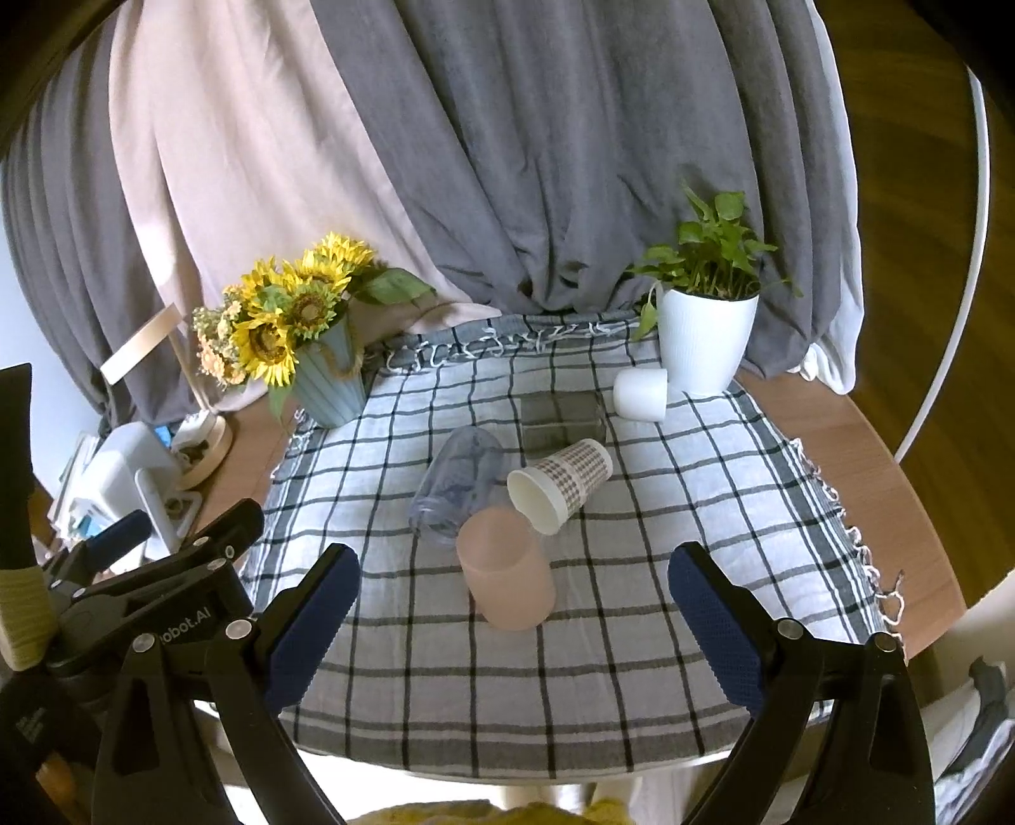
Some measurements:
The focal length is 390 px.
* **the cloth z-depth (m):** 0.31
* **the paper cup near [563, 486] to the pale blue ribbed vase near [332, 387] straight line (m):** 0.38
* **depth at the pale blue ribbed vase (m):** 0.54
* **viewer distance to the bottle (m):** 0.40
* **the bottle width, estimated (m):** 0.08
